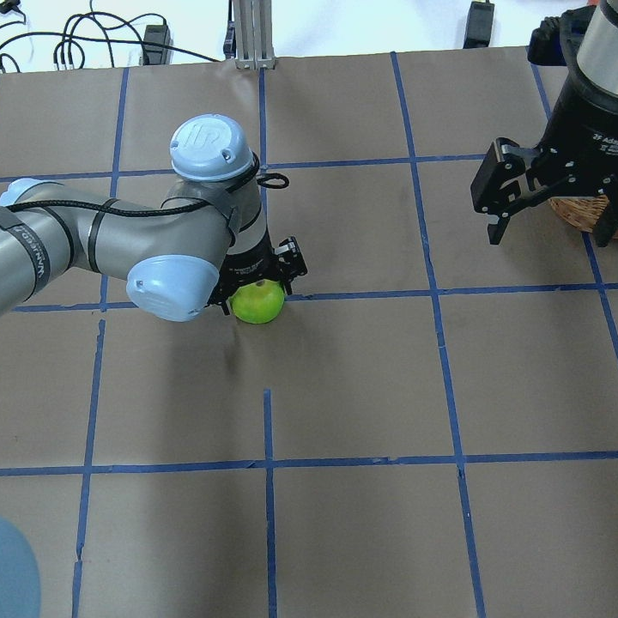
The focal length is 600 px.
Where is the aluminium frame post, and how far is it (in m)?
(252, 19), 0.971 m
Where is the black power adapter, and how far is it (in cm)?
(160, 34), 121.2 cm
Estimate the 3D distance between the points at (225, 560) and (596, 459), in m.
0.490
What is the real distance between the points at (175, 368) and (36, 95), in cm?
59.7
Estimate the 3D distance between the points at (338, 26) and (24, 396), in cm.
92.7
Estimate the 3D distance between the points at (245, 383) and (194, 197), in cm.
34.5
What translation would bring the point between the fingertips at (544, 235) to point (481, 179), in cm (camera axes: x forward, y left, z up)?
-5.9, 8.0, 3.8
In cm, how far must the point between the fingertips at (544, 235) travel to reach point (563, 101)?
15.2
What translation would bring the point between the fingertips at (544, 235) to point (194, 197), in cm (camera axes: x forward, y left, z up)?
1.6, 31.9, 3.7
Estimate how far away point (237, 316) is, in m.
0.869
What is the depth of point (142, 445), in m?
0.802
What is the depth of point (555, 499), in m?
0.747
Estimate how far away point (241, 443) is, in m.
0.798
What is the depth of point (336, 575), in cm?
72.2
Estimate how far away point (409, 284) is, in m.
0.879
